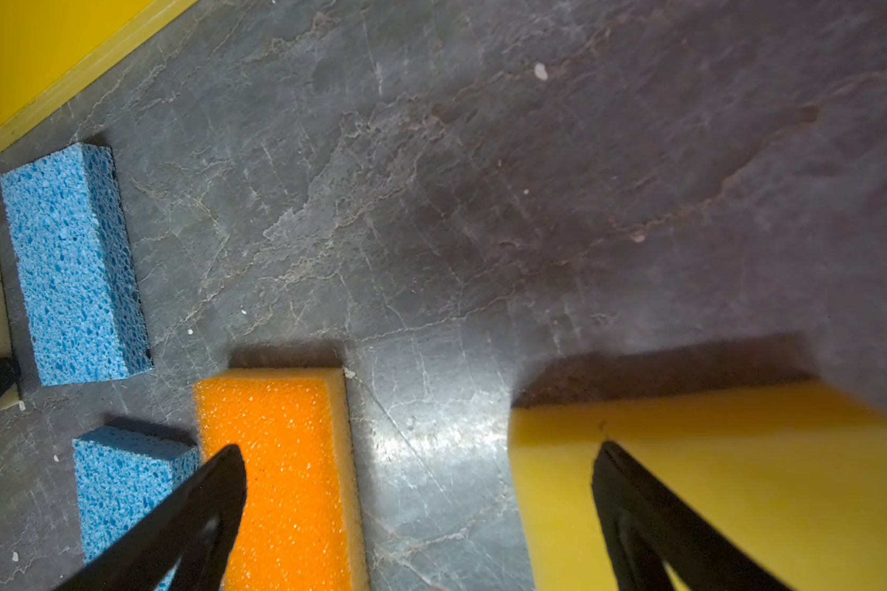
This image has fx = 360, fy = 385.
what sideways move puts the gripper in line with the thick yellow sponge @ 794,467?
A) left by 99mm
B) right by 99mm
B
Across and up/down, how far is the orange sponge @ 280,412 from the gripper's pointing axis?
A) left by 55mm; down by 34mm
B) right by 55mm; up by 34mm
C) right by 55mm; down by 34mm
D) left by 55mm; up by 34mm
A
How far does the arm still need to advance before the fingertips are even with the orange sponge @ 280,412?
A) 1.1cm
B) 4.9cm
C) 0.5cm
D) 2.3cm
B
